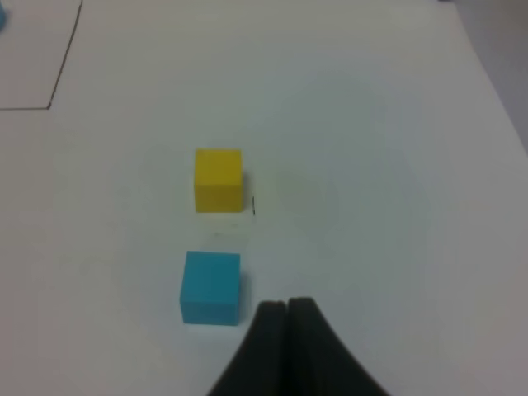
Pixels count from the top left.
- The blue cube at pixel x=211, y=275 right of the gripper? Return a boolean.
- False
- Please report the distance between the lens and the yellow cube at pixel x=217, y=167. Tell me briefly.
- Its depth is about 41.8 centimeters.
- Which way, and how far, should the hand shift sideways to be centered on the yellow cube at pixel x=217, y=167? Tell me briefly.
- That's 4.1 centimeters left.
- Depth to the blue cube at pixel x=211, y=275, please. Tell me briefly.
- Approximately 35.7 centimeters.
